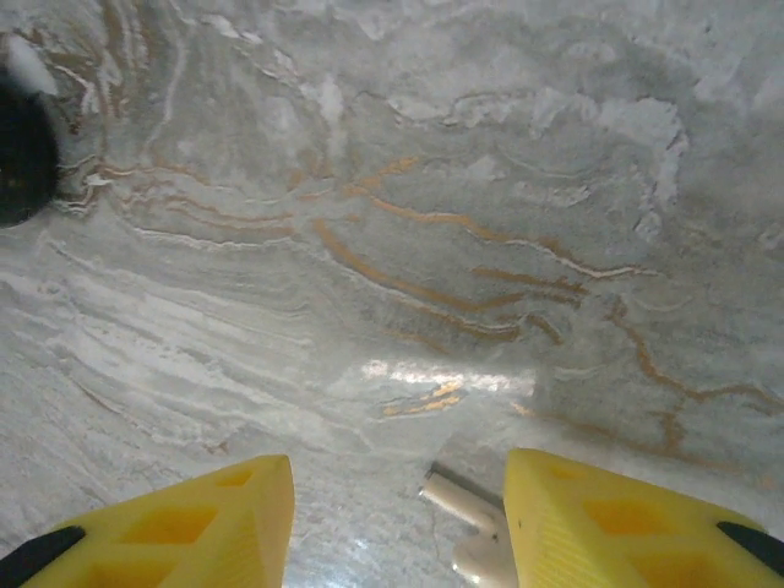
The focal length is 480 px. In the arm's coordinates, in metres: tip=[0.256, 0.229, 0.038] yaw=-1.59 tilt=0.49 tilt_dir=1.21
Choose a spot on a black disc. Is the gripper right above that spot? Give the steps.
Black disc: pixel (28, 143)
Going straight down, the gripper lands at: (445, 414)
Error right in the picture ≈ -0.123 m
Error up in the picture ≈ 0.063 m
Picture right, in the arm's axes = (cos(yaw), sin(yaw)) = (cos(-1.59), sin(-1.59)) = (-0.019, -1.000)
Picture up, in the arm's axes = (-sin(yaw), cos(yaw)) = (1.000, -0.019)
Move = error right · picture right + error up · picture up = -0.123 · (-0.019, -1.000) + 0.063 · (1.000, -0.019) = (0.065, 0.122) m
Goal = tip + move = (0.256, 0.229) + (0.065, 0.122) = (0.321, 0.351) m
Distance to move = √(0.065² + 0.122²) = 0.138 m
Lined up (within 0.02 m)? 0.138 ≥ 0.02, so no
